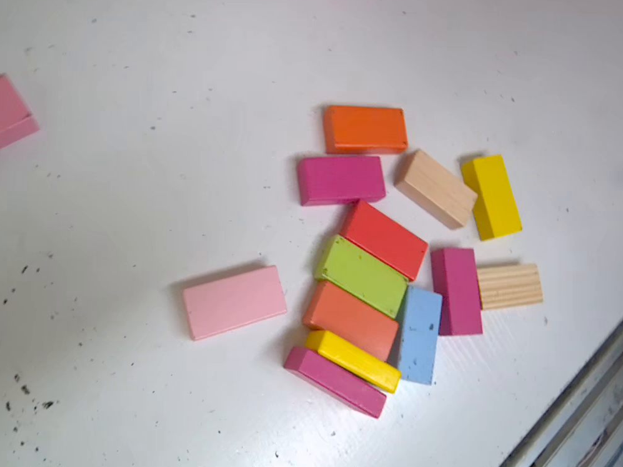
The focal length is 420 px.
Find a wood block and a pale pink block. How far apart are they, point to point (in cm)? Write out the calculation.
Wood block: pixel (434, 189), depth ≈ 30.6 cm
Pale pink block: pixel (226, 303), depth ≈ 25.0 cm
Offset across the image ≈ 16.2 cm
Depth offset = 30.6 - 25.0 = 5.6 cm
Straight-line distance = sqrt(offset across the image^2 + depth offset^2) = sqrt(16.2^2 + 5.6^2) = 17.1 cm
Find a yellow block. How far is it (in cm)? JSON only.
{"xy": [484, 173], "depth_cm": 32.2}
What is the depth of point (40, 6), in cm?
25.5
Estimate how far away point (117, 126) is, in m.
0.26
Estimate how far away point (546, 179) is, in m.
0.36
